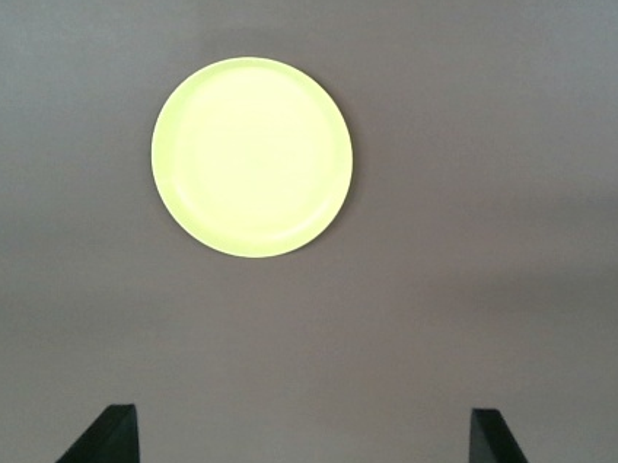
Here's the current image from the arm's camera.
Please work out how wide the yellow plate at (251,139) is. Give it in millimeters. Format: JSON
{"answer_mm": 184}
